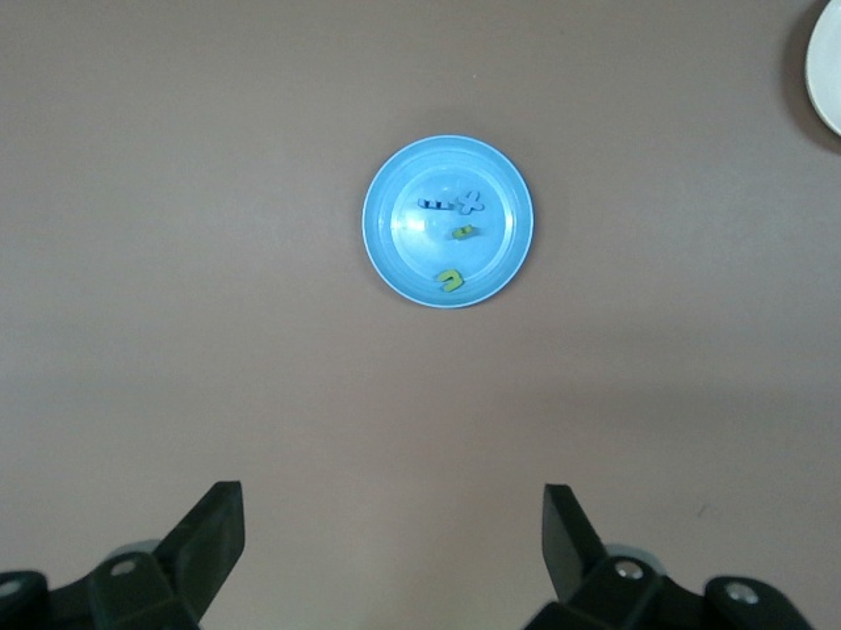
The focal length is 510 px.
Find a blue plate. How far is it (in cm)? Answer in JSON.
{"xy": [448, 217], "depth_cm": 61.2}
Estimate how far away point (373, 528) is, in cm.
67.3
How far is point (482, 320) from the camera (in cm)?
63.0
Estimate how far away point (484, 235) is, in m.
0.611
